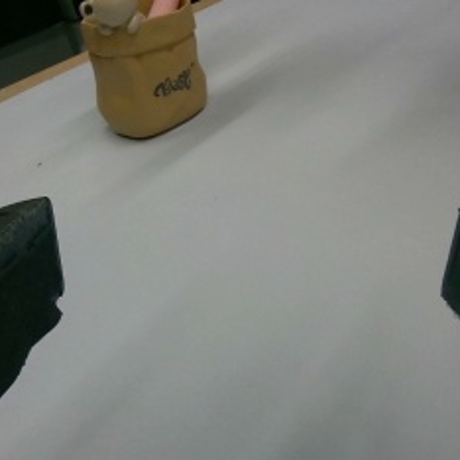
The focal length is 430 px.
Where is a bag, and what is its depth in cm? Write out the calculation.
Pixel: (150, 83)
Edge pixels: (139, 27), (160, 131)
Span in the image = √((160 - 139)² + (131 - 27)²) = 106 px
Actual span ≈ 6.9 cm
Distance = focal length · actual span / span in the image = 430 · 6.9 / 106 = 28.0 cm
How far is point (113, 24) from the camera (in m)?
0.26
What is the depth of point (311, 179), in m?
0.25
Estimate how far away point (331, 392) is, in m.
0.15
